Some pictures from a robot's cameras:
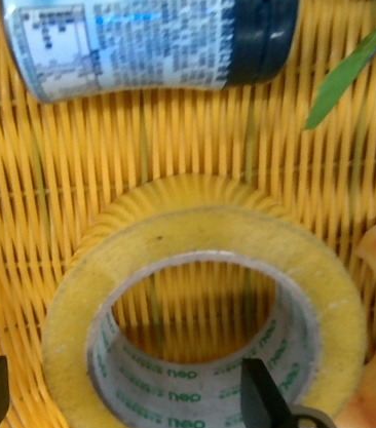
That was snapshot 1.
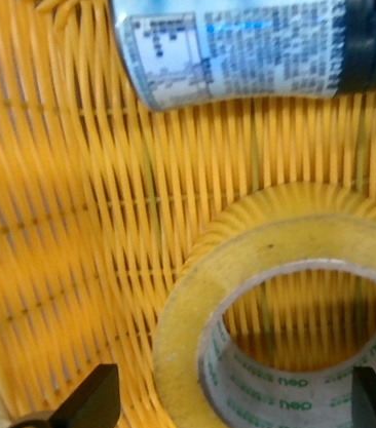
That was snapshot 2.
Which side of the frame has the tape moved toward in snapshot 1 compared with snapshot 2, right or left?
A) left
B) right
A) left
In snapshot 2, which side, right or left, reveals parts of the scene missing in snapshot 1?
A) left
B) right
A) left
